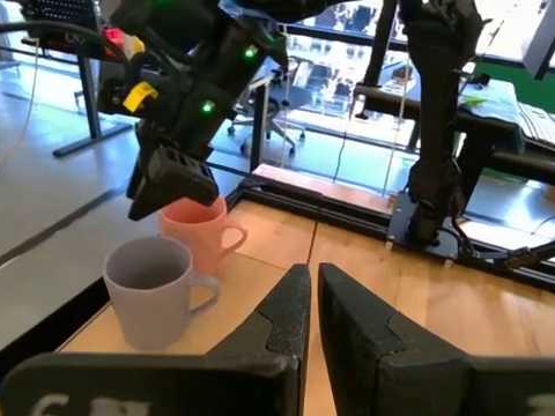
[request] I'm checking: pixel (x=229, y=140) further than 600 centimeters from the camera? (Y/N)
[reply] N
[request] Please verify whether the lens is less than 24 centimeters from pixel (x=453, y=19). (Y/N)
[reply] N
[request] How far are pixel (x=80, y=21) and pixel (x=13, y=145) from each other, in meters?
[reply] 1.240 meters
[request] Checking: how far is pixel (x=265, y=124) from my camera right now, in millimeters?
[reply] 2508 millimeters
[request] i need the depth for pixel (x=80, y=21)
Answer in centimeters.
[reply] 202.1 centimeters
